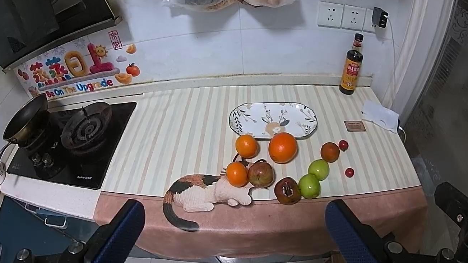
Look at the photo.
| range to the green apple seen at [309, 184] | 0.498 meters |
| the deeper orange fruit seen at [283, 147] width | 0.078 meters |
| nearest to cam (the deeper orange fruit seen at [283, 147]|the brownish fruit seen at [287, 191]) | the brownish fruit |
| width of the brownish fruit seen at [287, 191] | 0.057 meters |
